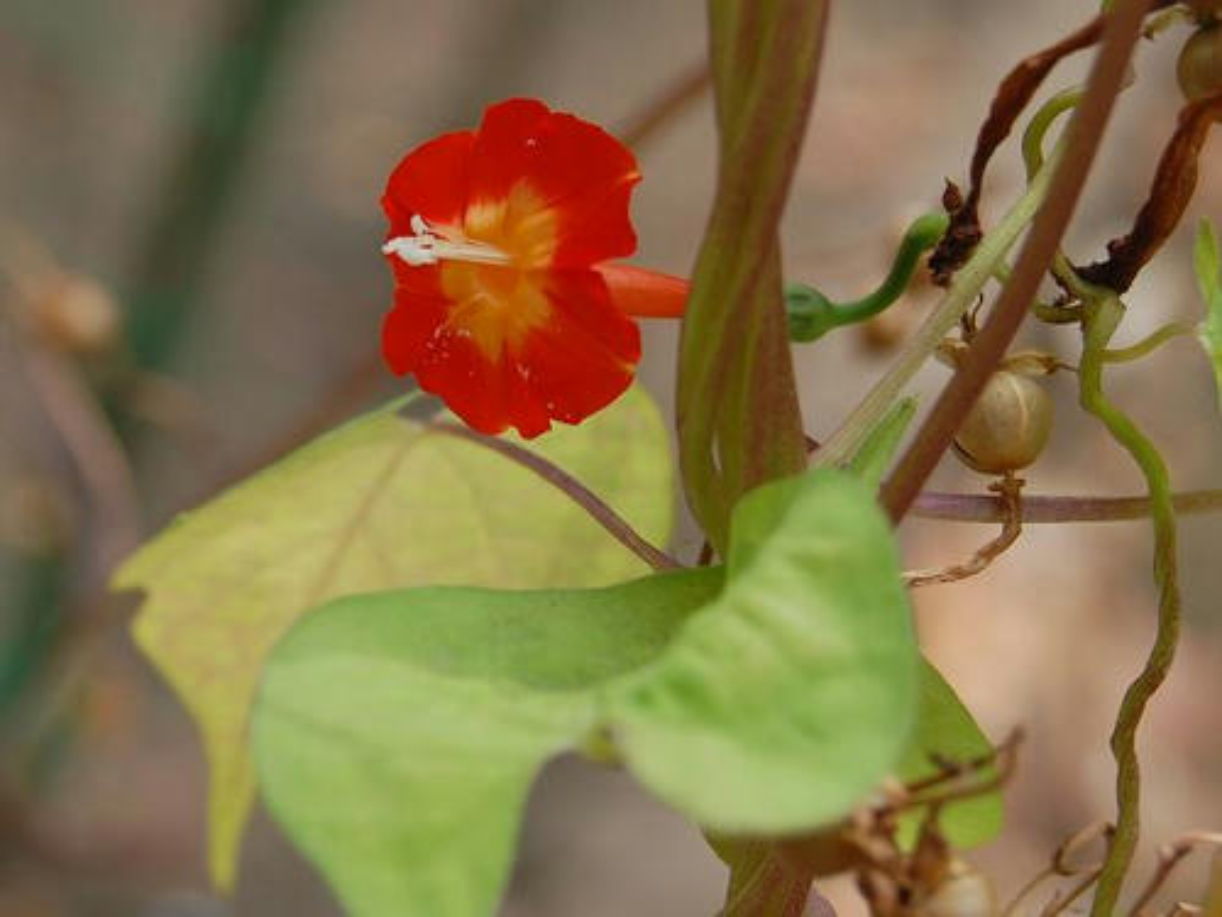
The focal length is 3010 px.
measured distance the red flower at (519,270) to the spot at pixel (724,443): 0.9 inches
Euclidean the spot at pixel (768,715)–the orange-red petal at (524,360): 1.7 inches
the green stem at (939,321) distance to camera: 6.3 inches
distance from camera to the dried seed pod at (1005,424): 6.6 inches
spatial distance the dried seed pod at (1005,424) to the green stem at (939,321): 0.4 inches
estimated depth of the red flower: 6.9 inches
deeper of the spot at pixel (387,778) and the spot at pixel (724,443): The spot at pixel (724,443)
